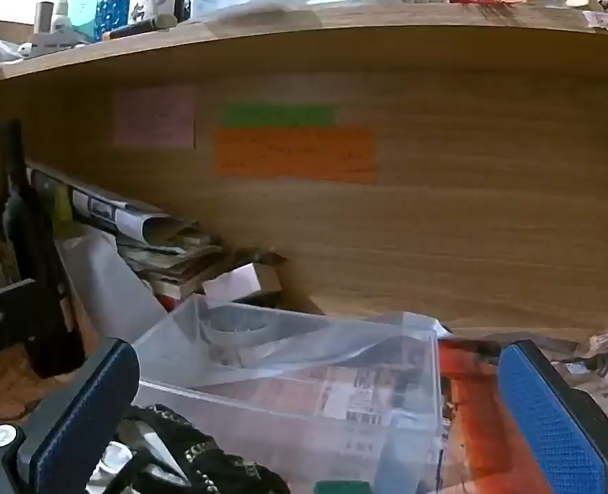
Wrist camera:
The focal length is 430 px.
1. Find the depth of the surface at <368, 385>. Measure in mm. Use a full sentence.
Along the camera's viewing axis, the surface at <368, 385> is 431 millimetres out.
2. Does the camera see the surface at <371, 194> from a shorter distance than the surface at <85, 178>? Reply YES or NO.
YES
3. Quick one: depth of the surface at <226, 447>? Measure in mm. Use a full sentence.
The depth of the surface at <226, 447> is 306 millimetres.
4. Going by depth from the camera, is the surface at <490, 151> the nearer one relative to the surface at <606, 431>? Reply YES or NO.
NO
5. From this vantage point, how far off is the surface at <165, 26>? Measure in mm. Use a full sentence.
The range from the camera to the surface at <165, 26> is 289 millimetres.
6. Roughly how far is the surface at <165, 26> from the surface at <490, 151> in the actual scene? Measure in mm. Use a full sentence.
Going straight from the surface at <165, 26> to the surface at <490, 151> covers 351 millimetres.
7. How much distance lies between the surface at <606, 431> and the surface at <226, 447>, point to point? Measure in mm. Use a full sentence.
The surface at <226, 447> lies at a distance from the surface at <606, 431> of about 295 millimetres.
